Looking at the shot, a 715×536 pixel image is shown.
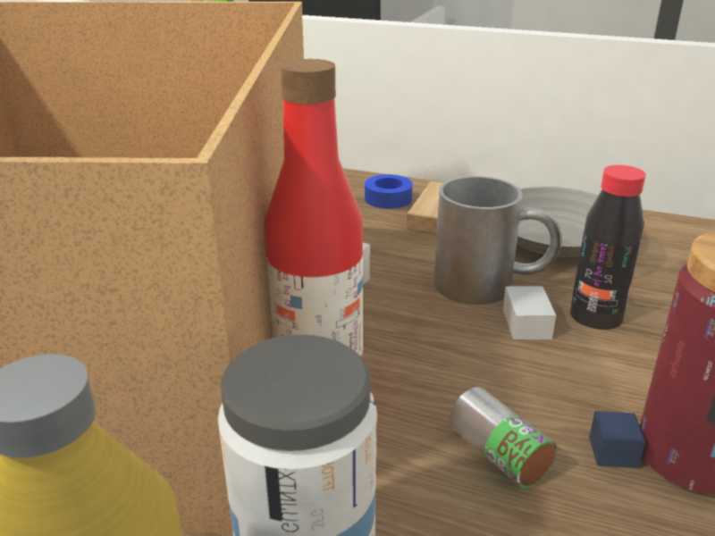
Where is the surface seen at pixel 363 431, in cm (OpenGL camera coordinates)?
(0.2, -6.9, -29.6)

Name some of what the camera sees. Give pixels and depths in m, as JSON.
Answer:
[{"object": "bottle", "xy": [609, 249], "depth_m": 0.530}, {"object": "jar", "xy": [299, 439], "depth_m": 0.277}, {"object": "mug", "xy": [483, 238], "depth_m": 0.567}]

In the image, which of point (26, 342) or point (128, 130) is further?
point (128, 130)

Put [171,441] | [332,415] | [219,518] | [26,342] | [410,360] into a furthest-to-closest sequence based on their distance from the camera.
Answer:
[410,360], [219,518], [171,441], [26,342], [332,415]

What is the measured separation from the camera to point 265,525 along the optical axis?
30.1 cm

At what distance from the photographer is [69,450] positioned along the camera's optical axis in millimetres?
200

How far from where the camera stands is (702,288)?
368 mm

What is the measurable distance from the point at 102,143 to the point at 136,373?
42.6 centimetres

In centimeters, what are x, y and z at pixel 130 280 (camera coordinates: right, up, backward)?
(-10.1, -0.5, -31.2)

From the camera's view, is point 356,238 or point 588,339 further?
point 588,339

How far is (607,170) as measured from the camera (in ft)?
1.719

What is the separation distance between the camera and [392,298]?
60.7cm

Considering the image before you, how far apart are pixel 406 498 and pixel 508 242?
0.247 meters

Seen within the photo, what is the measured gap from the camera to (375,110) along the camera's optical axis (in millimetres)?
945

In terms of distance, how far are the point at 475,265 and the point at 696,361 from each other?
0.225 m

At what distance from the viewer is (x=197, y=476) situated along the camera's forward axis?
372mm

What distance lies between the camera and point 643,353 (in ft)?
1.763
